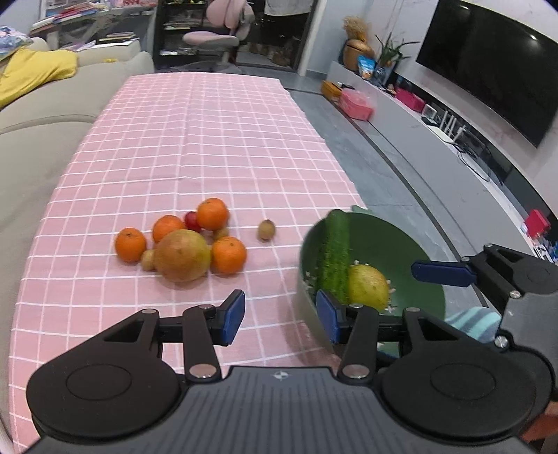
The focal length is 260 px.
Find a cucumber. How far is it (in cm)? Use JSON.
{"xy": [334, 264], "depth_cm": 27.9}
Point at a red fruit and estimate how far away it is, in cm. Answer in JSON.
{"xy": [190, 219], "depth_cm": 34.0}
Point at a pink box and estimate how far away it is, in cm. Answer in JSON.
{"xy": [353, 103], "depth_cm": 186.4}
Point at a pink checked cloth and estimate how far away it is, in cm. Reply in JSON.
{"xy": [173, 140], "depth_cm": 49.5}
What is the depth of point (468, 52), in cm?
105.7
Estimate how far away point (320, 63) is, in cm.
254.3
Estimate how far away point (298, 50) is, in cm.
261.8
